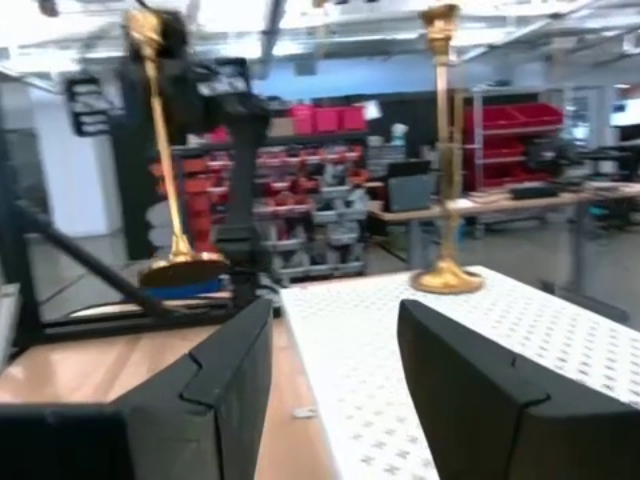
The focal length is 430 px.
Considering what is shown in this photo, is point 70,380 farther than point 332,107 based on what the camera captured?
No

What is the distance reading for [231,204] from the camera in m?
0.723

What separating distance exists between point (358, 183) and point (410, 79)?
321.2 cm

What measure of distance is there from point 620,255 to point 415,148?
220.9 centimetres

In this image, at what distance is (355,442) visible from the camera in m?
0.197

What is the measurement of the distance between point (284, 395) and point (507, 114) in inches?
197.62

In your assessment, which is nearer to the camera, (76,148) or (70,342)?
(70,342)

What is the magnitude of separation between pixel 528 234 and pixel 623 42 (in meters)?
2.485

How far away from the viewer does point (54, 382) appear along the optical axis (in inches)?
21.46

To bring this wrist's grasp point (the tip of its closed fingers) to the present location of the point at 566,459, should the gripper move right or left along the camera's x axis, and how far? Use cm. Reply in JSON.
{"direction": "right", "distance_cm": 2.5}

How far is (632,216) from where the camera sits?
402.9 centimetres

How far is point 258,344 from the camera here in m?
0.082

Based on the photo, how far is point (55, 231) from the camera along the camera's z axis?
64.9cm

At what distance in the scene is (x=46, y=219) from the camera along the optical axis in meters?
0.647

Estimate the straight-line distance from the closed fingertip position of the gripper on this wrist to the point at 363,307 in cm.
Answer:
26.3

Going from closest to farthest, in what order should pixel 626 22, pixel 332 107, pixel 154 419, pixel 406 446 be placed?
pixel 154 419 → pixel 406 446 → pixel 332 107 → pixel 626 22

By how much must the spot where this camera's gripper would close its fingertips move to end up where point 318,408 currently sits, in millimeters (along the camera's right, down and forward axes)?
(-4, 71, 120)

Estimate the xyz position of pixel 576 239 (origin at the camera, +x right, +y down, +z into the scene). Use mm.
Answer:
(1654, -5, 2889)

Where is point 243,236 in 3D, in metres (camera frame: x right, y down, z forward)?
(-0.127, -0.006, 0.702)

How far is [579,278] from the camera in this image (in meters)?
2.939

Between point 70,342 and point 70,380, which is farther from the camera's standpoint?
point 70,342

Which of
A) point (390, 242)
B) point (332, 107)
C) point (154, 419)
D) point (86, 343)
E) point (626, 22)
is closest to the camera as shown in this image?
point (154, 419)

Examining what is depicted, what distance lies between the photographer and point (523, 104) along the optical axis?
192.34 inches

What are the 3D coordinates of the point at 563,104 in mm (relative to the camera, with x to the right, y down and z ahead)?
(2755, -1541, 5068)

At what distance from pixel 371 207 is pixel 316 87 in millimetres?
3016

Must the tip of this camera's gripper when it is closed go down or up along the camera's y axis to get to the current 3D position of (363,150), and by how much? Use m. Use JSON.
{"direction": "up", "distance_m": 0.505}

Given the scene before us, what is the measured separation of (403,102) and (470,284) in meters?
4.870
